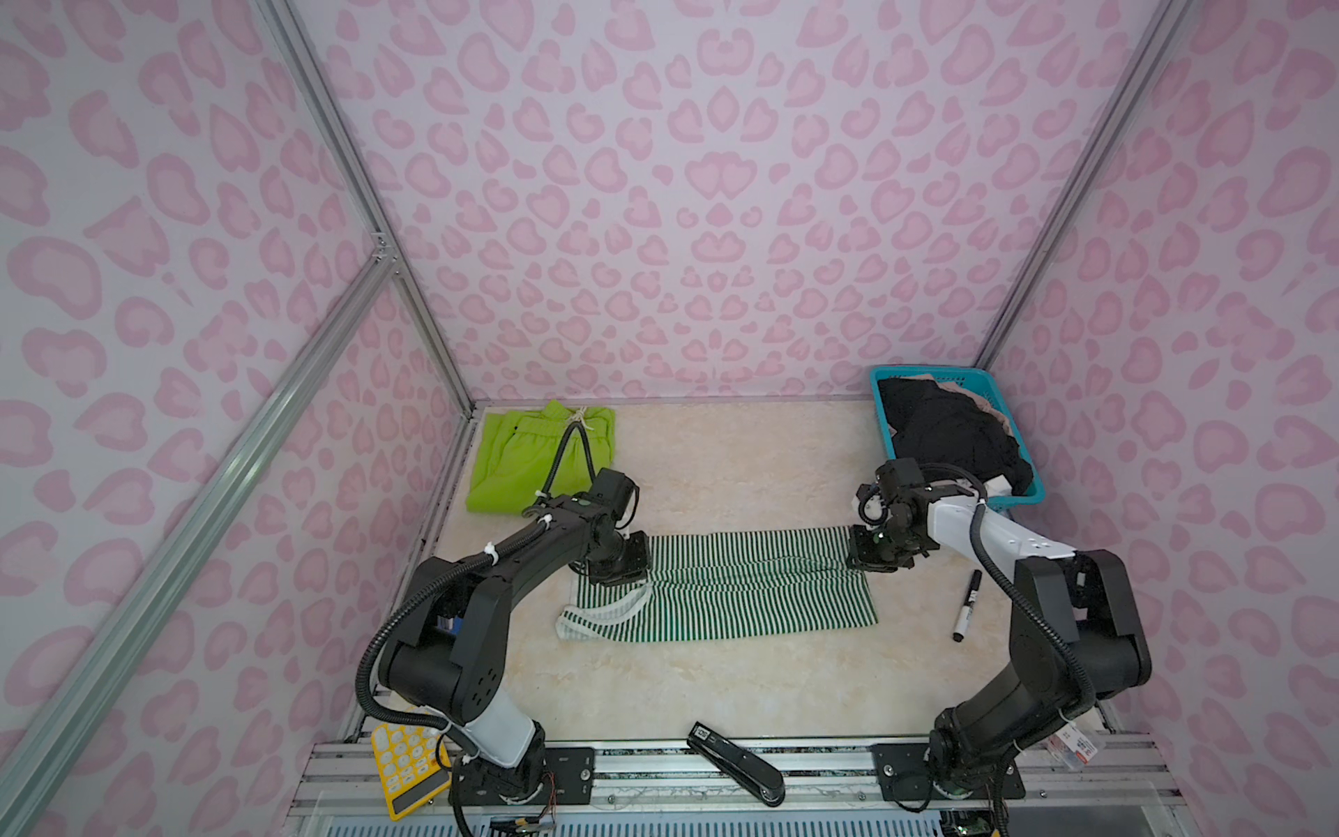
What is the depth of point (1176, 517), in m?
0.746
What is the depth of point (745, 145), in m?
0.853
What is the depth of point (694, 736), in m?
0.755
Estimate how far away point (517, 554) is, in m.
0.542
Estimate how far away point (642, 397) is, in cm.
126.4
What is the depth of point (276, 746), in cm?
70.9
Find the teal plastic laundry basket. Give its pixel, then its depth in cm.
(981, 384), 113.2 cm
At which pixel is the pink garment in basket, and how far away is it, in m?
(950, 385), 1.146 m
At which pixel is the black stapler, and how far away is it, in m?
(757, 776), 0.698 m
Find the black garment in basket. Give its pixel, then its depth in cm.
(995, 455), 99.3 cm
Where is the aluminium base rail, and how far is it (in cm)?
(1128, 789), 73.5 cm
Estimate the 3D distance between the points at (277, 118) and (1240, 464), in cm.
135.1
